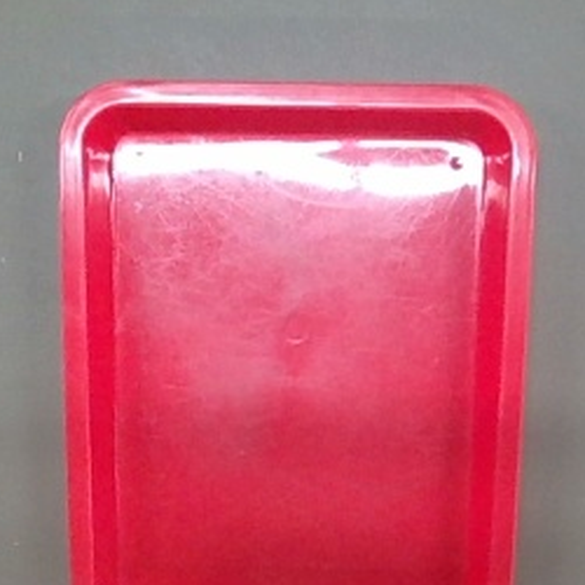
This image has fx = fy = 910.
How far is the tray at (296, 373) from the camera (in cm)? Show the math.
Actual span ~ 26.4 cm
Edges: (66, 367), (522, 373)
Span in the image = sqrt((522 - 66)**2 + (373 - 367)**2) = 456 px
Distance = focal length * actual span / span in the image = 910 * 26.4 / 456 = 52.7 cm
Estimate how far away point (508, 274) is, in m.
0.517
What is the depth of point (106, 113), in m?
0.503
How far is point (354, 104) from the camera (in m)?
0.500
